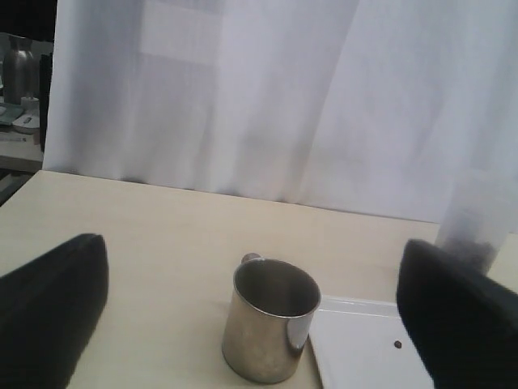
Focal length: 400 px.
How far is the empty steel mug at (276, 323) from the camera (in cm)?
35.2
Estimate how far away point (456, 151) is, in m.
0.710
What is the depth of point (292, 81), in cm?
63.6
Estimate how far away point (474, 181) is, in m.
0.526
